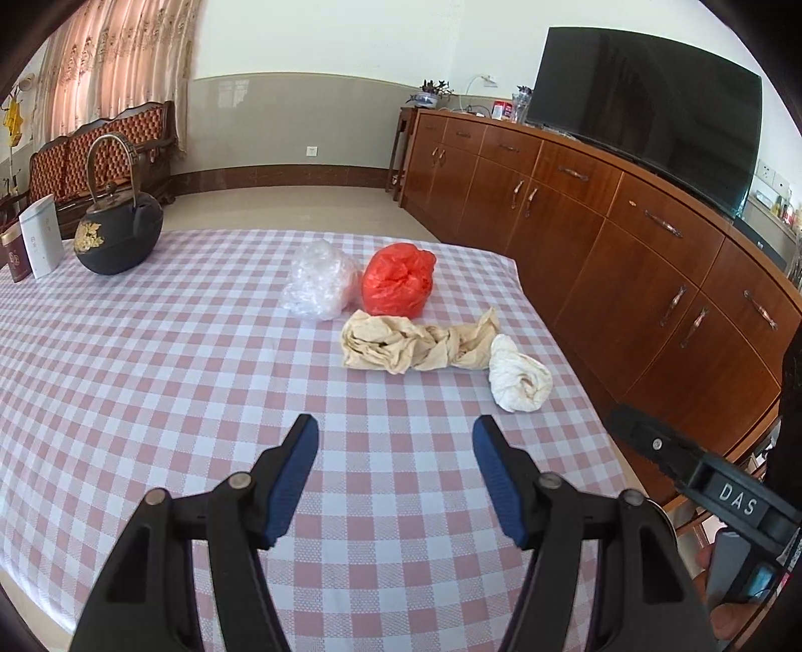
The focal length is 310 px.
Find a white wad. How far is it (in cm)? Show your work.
Location: (519, 375)
Opposite edges: (494, 400), (530, 356)
Size in pixels = √((530 − 494)² + (400 − 356)²) = 57 px
True size ≈ 4.3 cm
Distance = focal length × true size ÷ size in pixels = 310 × 4.3 ÷ 57 = 23.4 cm
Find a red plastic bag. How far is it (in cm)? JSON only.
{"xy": [398, 280], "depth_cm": 26.3}
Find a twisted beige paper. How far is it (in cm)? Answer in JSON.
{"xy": [415, 344], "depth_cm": 21.5}
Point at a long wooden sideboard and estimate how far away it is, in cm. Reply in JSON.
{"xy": [626, 240], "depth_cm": 68.5}
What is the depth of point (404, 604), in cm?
11.6
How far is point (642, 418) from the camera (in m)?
0.114
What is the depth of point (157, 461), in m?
0.146
